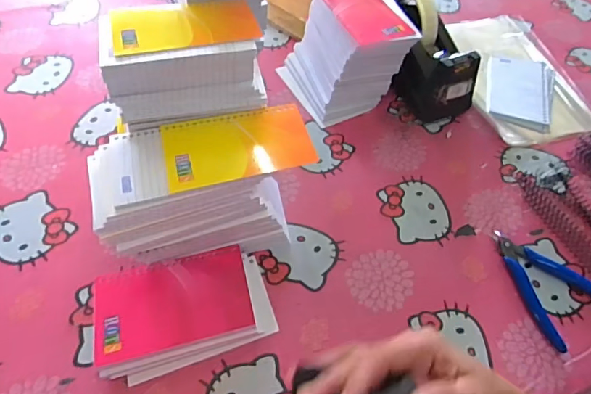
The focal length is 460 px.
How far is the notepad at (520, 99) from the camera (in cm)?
66.2
